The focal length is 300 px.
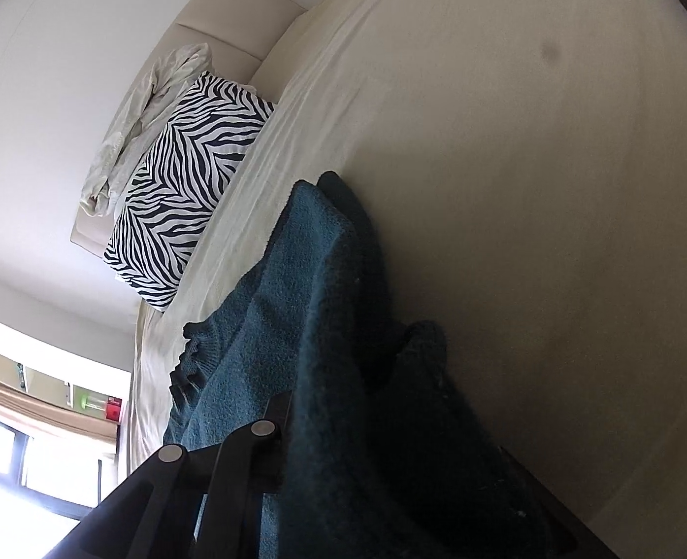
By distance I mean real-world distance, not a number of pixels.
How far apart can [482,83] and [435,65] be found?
56 millimetres

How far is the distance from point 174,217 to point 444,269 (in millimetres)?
640

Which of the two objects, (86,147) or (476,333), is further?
(86,147)

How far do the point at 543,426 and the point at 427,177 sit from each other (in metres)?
0.118

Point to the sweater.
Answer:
(307,268)

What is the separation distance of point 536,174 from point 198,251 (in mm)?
593

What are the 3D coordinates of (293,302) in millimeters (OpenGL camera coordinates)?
(-26, -12, -158)

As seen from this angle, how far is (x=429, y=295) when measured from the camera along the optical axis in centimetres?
11.8

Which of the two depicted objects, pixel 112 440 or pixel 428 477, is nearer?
pixel 428 477

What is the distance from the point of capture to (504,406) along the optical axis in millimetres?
80

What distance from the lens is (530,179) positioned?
0.094 metres

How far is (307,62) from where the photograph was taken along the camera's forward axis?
45.2 cm

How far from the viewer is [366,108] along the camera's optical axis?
0.213 m

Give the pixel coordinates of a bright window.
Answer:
(1, 466)

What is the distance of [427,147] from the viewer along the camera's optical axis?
0.146 meters

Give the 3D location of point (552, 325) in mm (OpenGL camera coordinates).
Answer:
(63, -13, -75)

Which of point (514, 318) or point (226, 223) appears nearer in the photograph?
point (514, 318)

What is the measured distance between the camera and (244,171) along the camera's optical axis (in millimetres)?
484

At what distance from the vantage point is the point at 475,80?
128 millimetres
